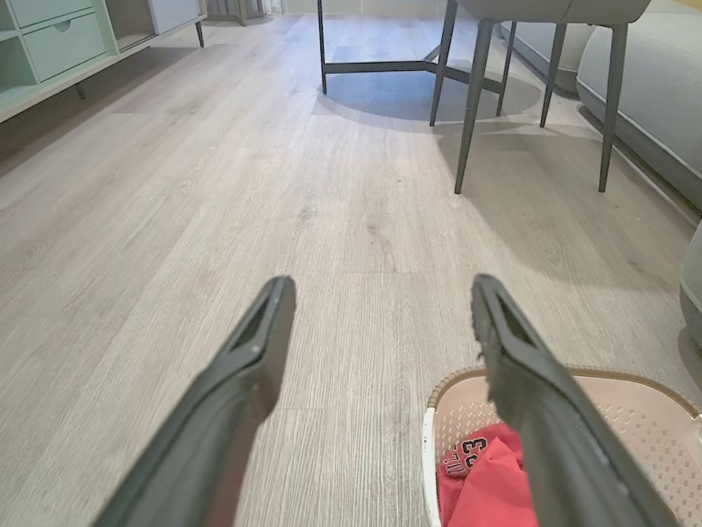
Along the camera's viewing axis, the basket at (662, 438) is 19 inches out.
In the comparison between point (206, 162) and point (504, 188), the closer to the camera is point (504, 188).
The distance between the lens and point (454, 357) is 28 inches.
